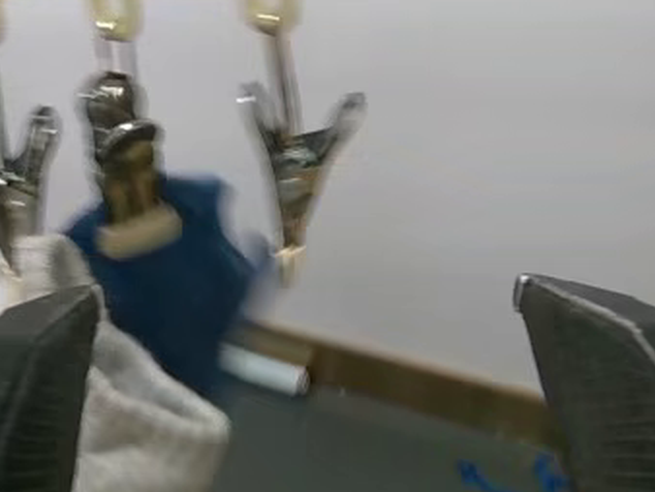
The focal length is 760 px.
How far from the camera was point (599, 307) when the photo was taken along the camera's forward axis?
0.091m

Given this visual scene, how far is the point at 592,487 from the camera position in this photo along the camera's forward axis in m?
0.088

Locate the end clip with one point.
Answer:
[293,159]

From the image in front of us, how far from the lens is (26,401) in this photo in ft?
0.232

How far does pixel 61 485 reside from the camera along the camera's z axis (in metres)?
0.080

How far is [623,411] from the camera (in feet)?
0.267

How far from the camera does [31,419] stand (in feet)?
0.234

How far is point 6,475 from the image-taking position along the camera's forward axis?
0.211 ft

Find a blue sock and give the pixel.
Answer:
[169, 274]

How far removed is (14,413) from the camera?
0.068 m
